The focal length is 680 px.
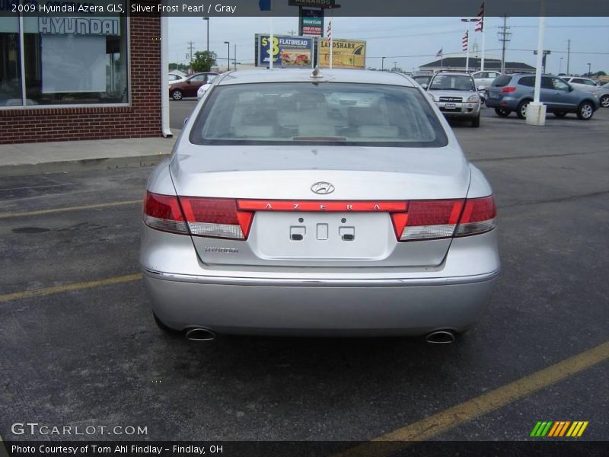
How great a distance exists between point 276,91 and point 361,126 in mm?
618

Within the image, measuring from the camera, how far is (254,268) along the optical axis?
3111mm

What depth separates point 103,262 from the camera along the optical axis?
5.62 metres

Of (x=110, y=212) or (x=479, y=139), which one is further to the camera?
(x=479, y=139)

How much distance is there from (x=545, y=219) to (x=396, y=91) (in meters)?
4.01

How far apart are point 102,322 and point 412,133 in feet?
7.40

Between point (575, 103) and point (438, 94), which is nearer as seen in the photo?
point (438, 94)

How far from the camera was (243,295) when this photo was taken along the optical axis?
3074mm

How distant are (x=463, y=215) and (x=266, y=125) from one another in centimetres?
133

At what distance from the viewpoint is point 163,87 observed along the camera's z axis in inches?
551

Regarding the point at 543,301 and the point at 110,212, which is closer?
the point at 543,301

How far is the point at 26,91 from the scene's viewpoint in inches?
500

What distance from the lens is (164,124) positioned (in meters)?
14.2

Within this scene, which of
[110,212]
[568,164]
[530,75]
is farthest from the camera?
[530,75]

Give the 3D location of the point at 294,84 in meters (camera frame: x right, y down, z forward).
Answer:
(-0.06, -0.91, 4.30)

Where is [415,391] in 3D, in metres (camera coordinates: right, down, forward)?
(0.57, 0.84, 3.49)

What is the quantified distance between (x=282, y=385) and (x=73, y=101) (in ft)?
36.8

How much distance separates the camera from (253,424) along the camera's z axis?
3.13 m

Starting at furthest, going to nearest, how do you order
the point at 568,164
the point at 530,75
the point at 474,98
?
the point at 530,75, the point at 474,98, the point at 568,164

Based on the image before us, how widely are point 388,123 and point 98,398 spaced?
2208mm

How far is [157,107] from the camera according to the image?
14.1 metres

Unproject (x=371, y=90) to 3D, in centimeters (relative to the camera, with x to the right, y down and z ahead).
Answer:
(42, -87, 430)

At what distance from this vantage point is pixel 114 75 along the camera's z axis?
13.8 meters
